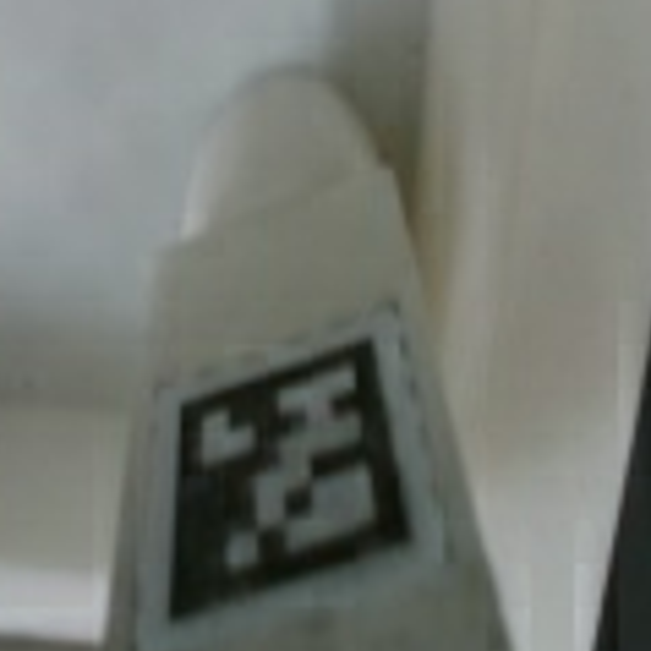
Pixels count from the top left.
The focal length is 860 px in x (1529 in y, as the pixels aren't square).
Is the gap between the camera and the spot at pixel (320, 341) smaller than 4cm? No
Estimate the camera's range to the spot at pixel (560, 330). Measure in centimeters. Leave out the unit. 11
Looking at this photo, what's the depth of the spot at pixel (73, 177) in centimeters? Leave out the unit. 13
